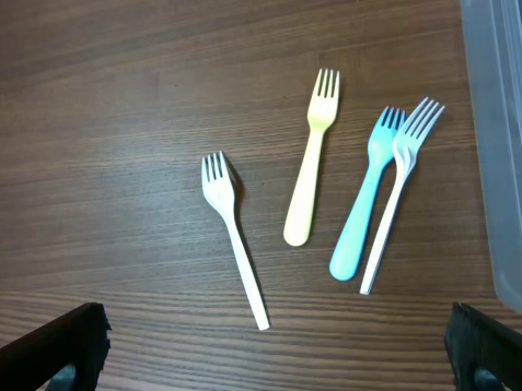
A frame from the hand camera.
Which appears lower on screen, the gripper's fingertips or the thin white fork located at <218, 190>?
the gripper's fingertips
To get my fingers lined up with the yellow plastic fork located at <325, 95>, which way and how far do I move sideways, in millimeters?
44 mm to the right
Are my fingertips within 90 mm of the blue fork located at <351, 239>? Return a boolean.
false
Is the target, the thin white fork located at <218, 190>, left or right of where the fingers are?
left
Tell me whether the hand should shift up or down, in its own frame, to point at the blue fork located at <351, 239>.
down
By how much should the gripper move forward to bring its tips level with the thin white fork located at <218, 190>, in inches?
8.7 in
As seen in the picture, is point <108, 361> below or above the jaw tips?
below
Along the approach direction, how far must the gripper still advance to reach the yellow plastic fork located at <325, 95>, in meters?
0.264 m
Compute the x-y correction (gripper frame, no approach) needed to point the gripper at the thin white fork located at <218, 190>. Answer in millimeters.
54 mm to the left and 66 mm down
